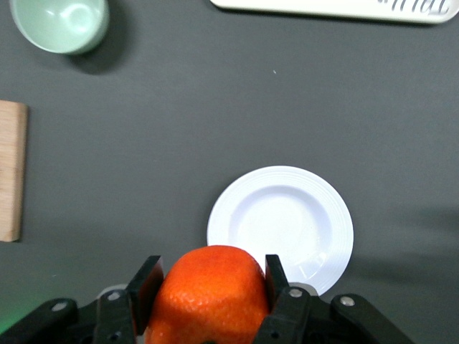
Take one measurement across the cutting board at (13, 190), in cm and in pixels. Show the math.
Real size ≈ 23.5 cm
Edges: (13, 102), (13, 240)
Apparent size = 240 - 102 = 138 px
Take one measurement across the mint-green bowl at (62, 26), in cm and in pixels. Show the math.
Real size ≈ 12.4 cm
Edges: (18, 27), (107, 27)
Apparent size = 107 - 18 = 89 px
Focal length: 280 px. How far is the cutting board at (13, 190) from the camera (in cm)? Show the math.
Distance = focal length × real size / apparent size = 280 × 23.5 / 138 = 47.7 cm
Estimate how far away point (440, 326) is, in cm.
44.5
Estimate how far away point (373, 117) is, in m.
0.427
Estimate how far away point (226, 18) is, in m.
0.431
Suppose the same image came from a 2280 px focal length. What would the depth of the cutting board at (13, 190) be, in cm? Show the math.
Distance = focal length × real size / apparent size = 2280 × 23.5 / 138 = 388.3 cm
